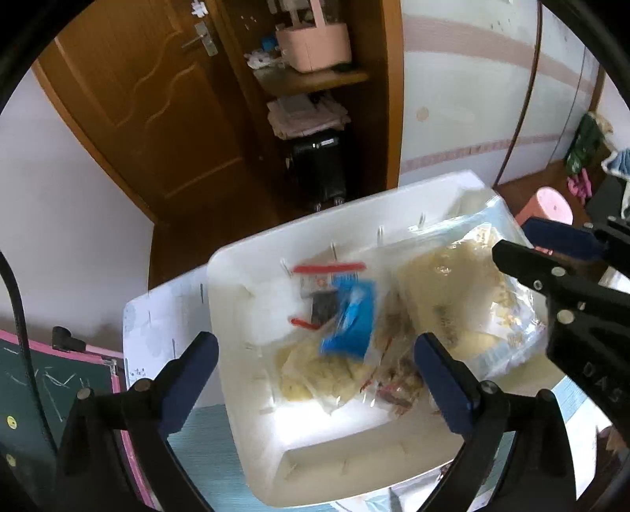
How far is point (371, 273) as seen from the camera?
27.9 cm

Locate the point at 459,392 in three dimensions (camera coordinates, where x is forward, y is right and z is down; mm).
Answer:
(64, 50, 43)

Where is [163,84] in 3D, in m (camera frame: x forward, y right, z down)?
(0.694, -0.671, -0.820)

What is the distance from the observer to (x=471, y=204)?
240 mm

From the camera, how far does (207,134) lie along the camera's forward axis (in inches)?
40.14

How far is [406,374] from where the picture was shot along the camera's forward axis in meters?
0.185

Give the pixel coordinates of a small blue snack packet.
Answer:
(352,319)

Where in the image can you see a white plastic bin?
(236, 315)

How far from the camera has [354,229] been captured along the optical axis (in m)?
0.257

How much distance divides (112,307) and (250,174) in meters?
1.042

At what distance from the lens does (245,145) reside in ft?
3.817

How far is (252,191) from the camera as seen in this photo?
132.1 centimetres

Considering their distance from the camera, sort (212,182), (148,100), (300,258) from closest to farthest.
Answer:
(300,258), (148,100), (212,182)

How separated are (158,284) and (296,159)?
981mm

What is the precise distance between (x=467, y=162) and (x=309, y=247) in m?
1.007

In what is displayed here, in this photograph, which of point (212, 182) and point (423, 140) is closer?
point (423, 140)

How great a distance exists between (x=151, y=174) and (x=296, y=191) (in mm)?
842

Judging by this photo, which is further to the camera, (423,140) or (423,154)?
(423,154)

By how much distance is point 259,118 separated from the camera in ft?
3.347
